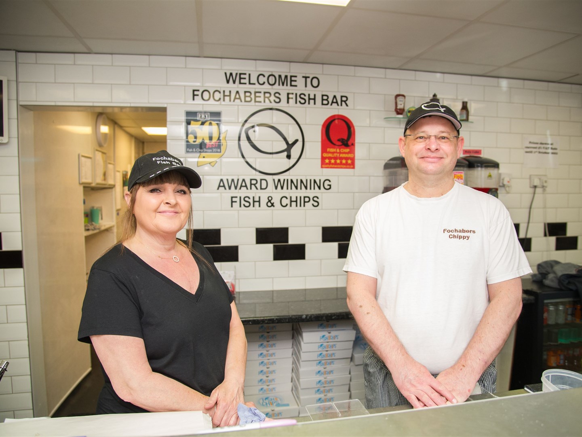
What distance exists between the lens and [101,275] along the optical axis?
1251 mm

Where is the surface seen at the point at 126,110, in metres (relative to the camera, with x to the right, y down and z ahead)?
(-1.24, -0.82, 2.94)

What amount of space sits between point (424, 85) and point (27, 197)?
124 inches

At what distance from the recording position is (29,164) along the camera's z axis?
9.28ft

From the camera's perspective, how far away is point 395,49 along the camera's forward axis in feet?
8.78

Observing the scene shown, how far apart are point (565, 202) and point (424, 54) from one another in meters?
1.97

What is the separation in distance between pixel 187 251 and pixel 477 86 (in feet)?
9.56

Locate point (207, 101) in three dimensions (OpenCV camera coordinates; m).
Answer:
(-0.63, -0.88, 2.91)

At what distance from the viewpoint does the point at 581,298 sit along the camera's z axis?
2.82m

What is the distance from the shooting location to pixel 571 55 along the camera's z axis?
9.00ft

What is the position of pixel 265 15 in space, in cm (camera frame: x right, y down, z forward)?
(-14, -115, 218)

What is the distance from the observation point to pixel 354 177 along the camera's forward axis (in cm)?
310

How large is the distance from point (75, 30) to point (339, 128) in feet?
6.15

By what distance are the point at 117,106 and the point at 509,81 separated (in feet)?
10.5

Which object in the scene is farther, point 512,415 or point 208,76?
point 208,76

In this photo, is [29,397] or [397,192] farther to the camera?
[29,397]

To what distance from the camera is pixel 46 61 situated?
274 centimetres

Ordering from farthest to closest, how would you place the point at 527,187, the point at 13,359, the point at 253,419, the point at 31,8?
the point at 527,187 > the point at 13,359 > the point at 31,8 > the point at 253,419

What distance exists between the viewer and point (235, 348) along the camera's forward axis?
1.49 meters

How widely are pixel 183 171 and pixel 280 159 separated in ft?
5.43

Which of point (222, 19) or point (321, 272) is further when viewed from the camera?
point (321, 272)

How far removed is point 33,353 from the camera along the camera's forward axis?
2807 mm

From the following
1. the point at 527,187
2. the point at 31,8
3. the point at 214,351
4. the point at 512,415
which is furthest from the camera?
the point at 527,187
